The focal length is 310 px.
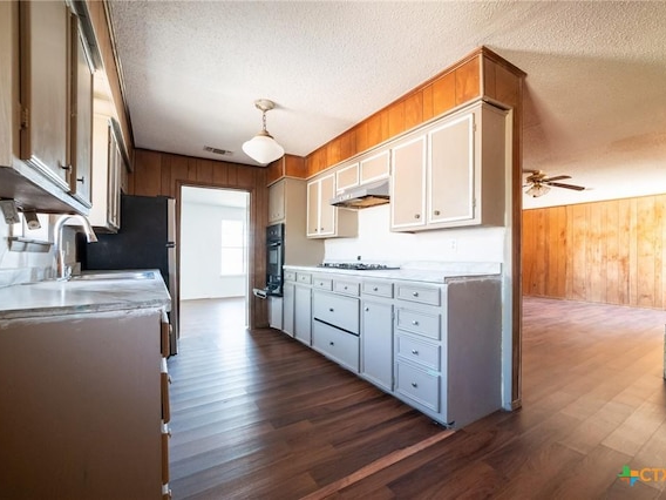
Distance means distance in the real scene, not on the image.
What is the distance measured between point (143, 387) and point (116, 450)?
0.64 feet

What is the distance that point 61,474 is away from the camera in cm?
96

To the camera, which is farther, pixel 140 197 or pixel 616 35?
pixel 140 197

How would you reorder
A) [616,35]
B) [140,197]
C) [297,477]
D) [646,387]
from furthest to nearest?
[140,197]
[646,387]
[616,35]
[297,477]

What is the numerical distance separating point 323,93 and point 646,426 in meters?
3.43

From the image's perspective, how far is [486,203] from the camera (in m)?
2.17

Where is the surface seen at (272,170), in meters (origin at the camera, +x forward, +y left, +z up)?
(4.94, 0.94, 1.25)

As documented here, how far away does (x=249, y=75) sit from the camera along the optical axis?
2.51 meters

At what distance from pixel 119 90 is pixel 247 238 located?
2.67 m

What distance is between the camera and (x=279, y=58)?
7.44ft

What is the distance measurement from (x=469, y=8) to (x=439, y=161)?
0.98m

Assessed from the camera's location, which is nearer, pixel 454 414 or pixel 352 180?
pixel 454 414

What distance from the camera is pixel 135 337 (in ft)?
3.47

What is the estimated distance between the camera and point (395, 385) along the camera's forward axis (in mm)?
2385

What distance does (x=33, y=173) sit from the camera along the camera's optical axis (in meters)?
0.98

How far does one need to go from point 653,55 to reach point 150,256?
4599 millimetres

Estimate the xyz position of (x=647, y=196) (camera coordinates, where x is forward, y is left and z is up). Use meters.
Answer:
(6.21, -6.53, 1.11)

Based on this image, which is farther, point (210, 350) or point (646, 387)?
point (210, 350)

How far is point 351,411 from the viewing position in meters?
2.22

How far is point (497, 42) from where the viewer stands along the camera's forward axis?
2.02 meters

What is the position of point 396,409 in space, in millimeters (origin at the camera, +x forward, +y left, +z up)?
(2254, -472, -1158)

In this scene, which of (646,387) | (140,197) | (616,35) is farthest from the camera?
(140,197)

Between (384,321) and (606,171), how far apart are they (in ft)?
16.0
